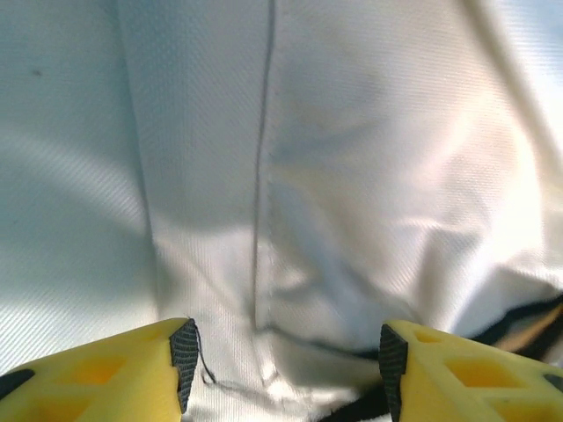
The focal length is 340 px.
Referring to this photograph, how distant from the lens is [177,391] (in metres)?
0.081

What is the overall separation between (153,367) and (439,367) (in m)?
0.056

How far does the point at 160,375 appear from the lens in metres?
0.071

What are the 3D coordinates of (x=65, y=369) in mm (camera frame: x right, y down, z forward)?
(-41, 30, 65)

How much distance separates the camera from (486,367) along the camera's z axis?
68 mm

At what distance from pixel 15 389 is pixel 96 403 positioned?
0.053 ft

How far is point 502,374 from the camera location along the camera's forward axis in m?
0.065

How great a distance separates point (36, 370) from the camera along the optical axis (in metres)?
0.064

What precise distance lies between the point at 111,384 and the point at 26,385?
0.015 m

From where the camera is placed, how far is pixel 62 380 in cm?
6.2

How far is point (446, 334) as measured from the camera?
7.8cm

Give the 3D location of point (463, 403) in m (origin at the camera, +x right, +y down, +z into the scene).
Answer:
(0.029, 0.031, 0.054)

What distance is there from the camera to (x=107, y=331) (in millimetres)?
101

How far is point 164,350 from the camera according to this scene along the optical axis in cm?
7.4

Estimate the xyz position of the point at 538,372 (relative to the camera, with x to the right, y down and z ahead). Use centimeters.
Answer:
(4.7, 3.0, 6.3)
